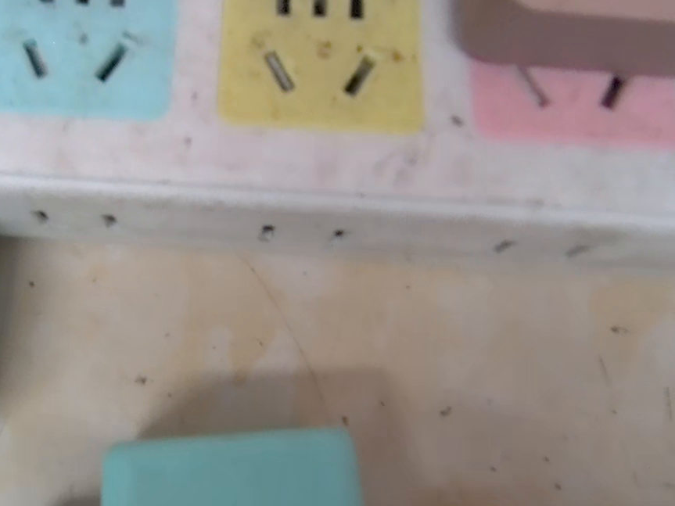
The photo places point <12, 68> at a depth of 8 cm.
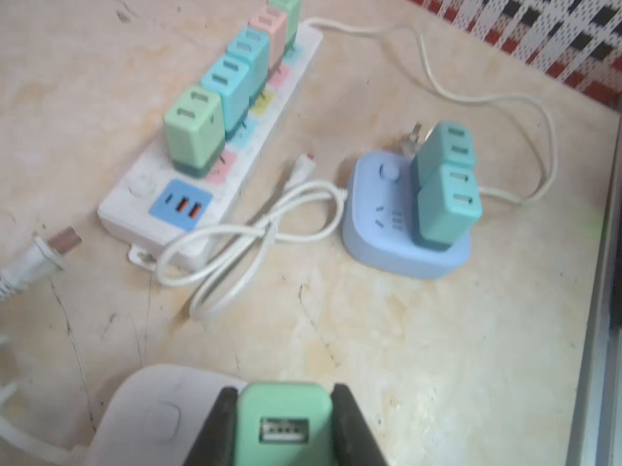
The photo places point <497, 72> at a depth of 46 cm.
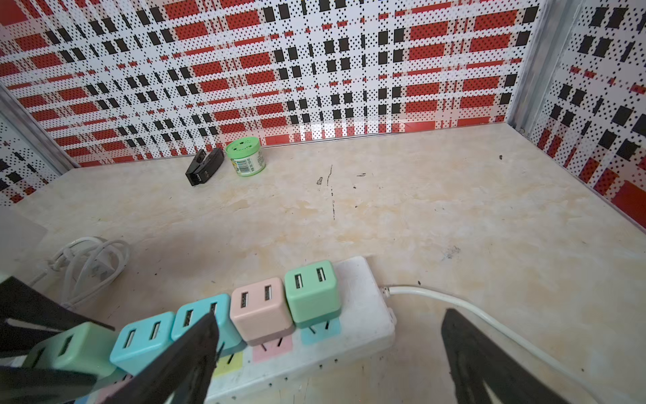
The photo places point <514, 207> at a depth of 30 cm.
